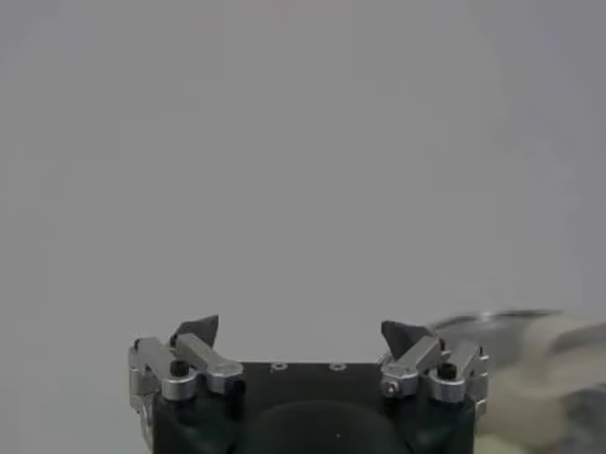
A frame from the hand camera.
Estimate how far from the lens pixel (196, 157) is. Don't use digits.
forty-eight centimetres

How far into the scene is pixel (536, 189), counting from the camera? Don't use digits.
sixty-two centimetres

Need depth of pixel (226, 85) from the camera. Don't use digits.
forty-eight centimetres

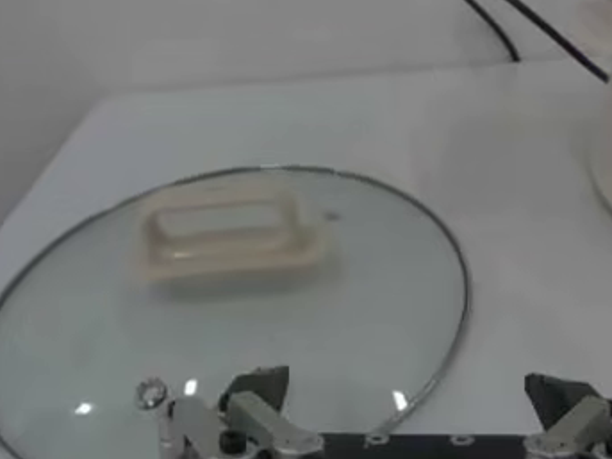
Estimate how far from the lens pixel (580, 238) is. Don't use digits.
thirty-six centimetres

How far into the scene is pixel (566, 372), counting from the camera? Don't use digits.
twenty-eight centimetres

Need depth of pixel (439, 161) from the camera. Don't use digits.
forty-seven centimetres

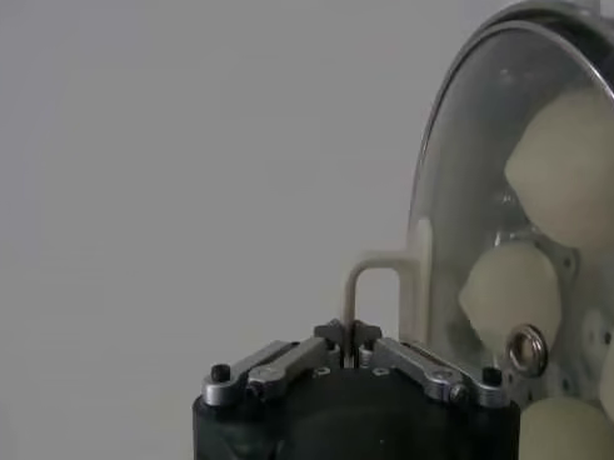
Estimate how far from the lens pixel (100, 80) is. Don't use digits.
fifty-two centimetres

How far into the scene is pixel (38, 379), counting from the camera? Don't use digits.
fifty-two centimetres

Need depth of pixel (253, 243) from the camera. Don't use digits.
fifty-one centimetres

